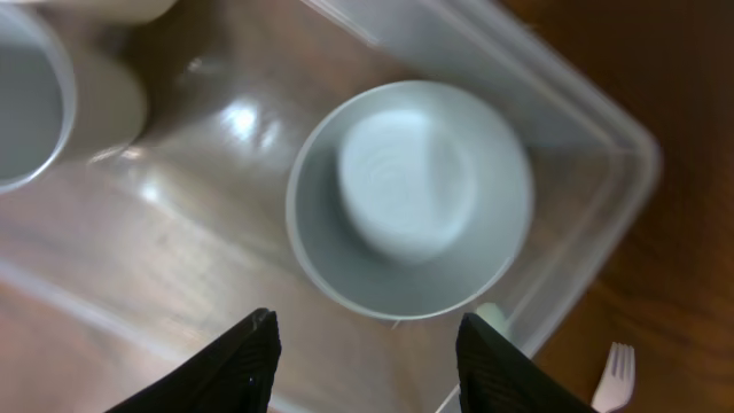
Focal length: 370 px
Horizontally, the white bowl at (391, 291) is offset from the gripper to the right.
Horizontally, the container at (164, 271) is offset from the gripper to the left.
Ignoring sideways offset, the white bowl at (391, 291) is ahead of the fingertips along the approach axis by 10.3 centimeters.
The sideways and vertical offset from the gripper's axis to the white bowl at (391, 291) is 1.5 centimeters to the right and 6.3 centimeters down.
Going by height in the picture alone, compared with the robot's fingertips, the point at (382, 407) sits lower.
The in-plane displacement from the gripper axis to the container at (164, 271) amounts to 13.5 centimeters to the left and 7.3 centimeters down.
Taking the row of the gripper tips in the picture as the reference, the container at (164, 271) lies above it.
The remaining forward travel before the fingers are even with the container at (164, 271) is 13.5 centimeters.
